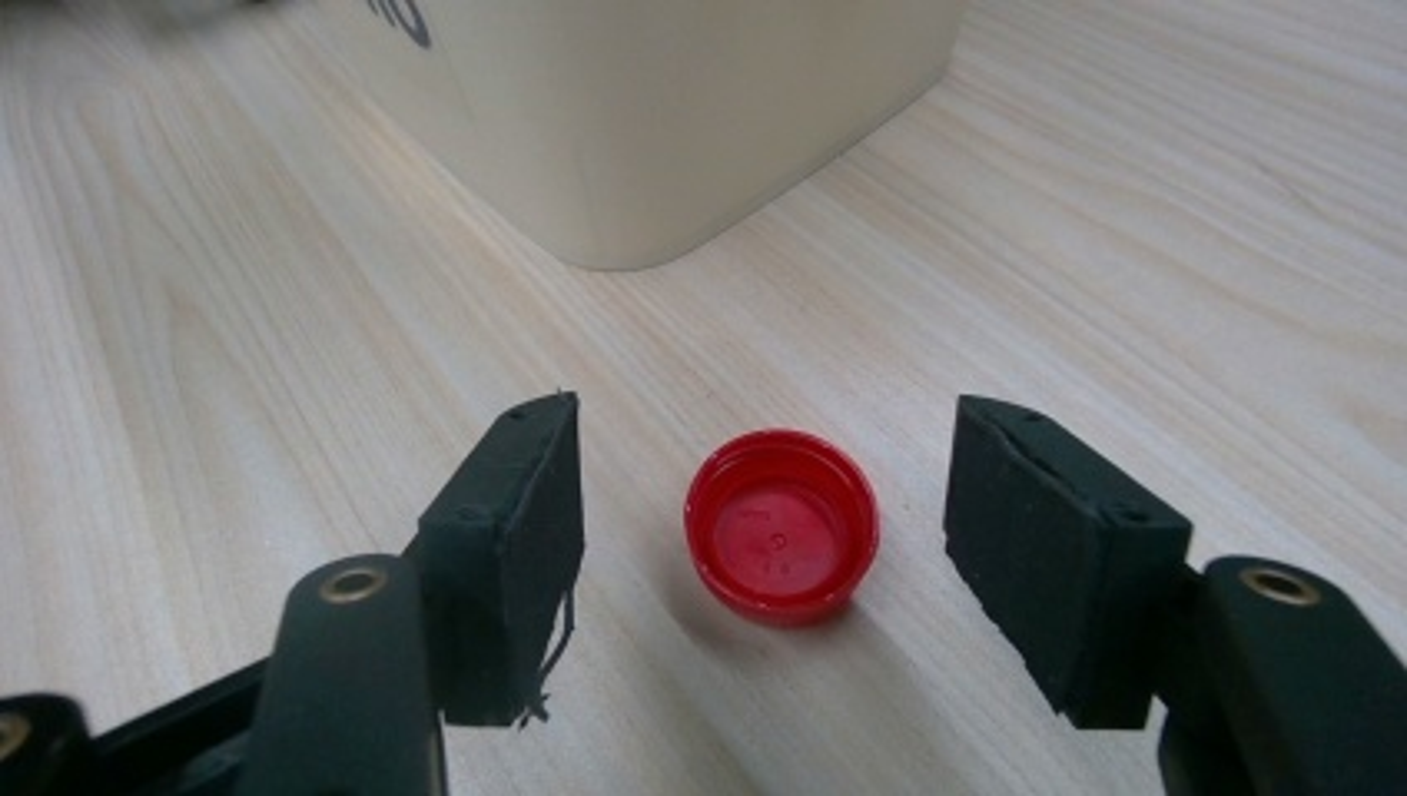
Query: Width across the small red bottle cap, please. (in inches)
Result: 1.3 inches
